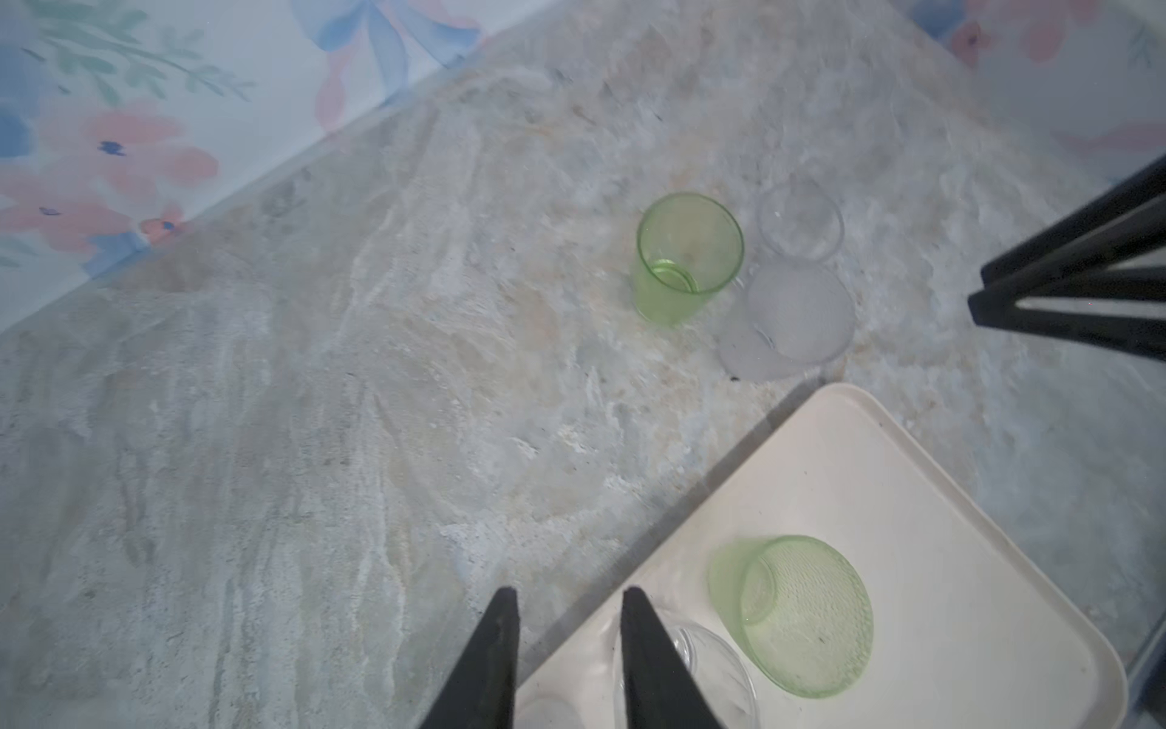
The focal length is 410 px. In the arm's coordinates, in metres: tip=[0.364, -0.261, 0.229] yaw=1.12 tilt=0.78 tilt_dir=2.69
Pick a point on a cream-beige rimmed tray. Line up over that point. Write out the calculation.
Cream-beige rimmed tray: pixel (990, 654)
Spot straight below the gripper: (569, 545)
Gap right in the picture ≈ 0.298 m
Gap up in the picture ≈ -0.071 m
Picture right, in the arm's axes = (cos(yaw), sin(yaw)) = (cos(1.12), sin(1.12)) = (0.436, 0.900)
Picture up, in the arm's axes = (-sin(yaw), cos(yaw)) = (-0.900, 0.436)
Move = gap right × picture right + gap up × picture up = 0.298 × (0.436, 0.900) + (-0.071) × (-0.900, 0.436) = (0.194, 0.237) m
Target = tip + move = (0.364, -0.261) + (0.194, 0.237) = (0.558, -0.024) m
Distance to move = √(0.194² + 0.237²) = 0.306 m
Lined up to begin with (within 0.02 m)? 0.306 ≥ 0.02, so no
